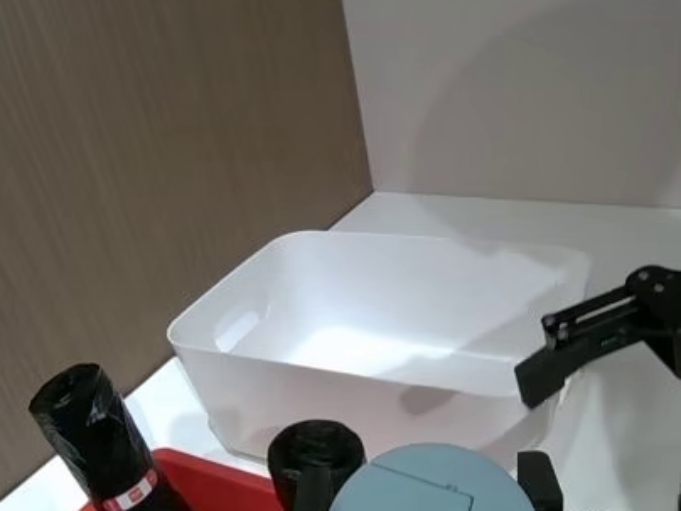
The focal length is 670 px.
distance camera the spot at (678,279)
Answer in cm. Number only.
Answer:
24.9
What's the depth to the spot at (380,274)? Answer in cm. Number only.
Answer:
62.5
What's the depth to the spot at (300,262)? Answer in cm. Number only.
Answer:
65.2
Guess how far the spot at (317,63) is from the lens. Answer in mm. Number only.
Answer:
855
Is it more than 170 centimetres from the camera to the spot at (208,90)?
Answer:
Nope
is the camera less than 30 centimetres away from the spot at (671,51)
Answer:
Nope
